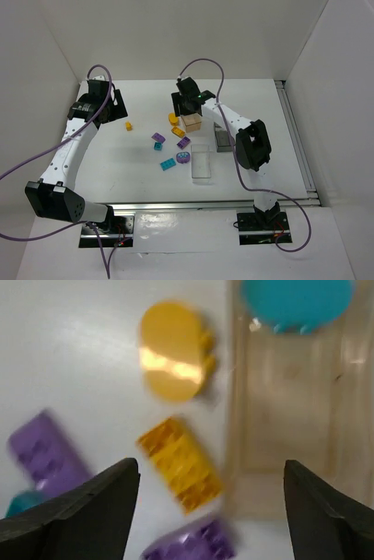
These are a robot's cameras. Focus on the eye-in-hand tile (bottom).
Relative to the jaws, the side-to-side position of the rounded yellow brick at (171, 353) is 2.7 centimeters left.
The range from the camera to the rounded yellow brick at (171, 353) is 22.2 centimeters.
